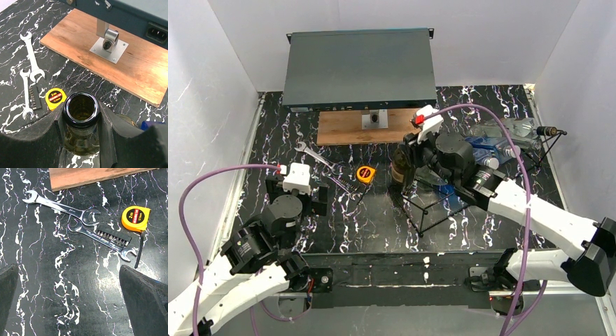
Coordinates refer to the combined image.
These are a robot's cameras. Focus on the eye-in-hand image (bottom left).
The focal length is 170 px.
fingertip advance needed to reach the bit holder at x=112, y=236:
18.6 centimetres
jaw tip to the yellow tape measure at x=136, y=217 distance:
28.6 centimetres
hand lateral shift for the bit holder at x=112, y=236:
Right 9.7 centimetres
